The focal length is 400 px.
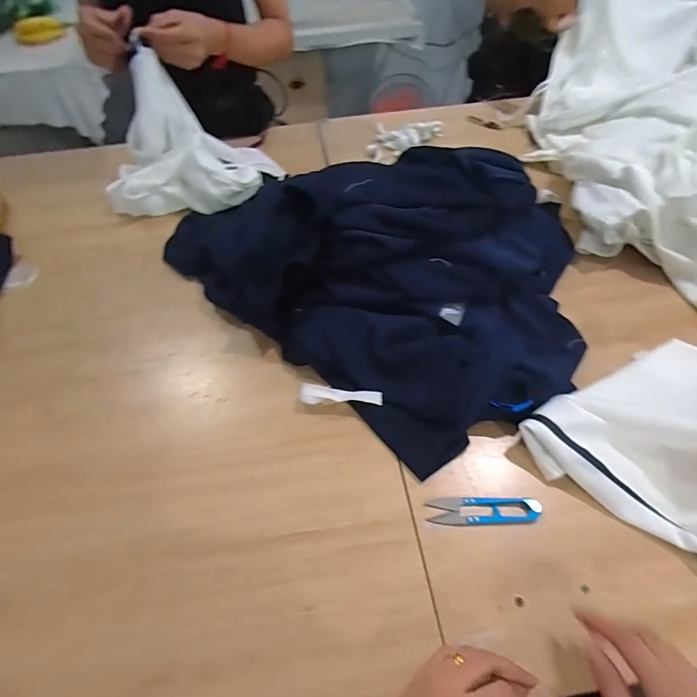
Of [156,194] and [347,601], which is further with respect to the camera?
[156,194]

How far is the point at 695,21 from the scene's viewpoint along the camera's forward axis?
1.013 meters

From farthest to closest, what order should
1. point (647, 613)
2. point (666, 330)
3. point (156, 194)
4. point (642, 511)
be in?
1. point (156, 194)
2. point (666, 330)
3. point (642, 511)
4. point (647, 613)

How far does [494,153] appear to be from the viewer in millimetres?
503

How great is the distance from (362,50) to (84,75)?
133.7cm

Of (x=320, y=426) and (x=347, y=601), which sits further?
(x=320, y=426)

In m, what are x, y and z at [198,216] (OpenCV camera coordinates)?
(-0.281, -0.248, 0.740)

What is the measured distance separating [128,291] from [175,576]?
0.464 m

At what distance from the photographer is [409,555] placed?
415 millimetres

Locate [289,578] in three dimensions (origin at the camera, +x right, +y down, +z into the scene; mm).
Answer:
(-60, 236, 406)

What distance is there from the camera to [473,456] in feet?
1.547

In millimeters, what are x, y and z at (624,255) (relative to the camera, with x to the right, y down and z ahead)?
(459, -154, 656)

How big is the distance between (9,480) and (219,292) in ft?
1.149

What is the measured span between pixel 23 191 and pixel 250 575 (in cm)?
101.8

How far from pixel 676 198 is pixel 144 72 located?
0.895 meters

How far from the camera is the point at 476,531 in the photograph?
42.1cm

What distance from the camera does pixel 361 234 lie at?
0.524 meters

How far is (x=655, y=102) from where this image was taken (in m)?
0.738

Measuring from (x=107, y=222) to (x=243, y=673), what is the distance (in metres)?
0.807

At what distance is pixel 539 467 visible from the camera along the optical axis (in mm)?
451

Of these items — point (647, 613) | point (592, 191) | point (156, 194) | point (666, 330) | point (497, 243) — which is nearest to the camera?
point (647, 613)

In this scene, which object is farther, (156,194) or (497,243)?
(156,194)

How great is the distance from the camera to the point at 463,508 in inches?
17.16
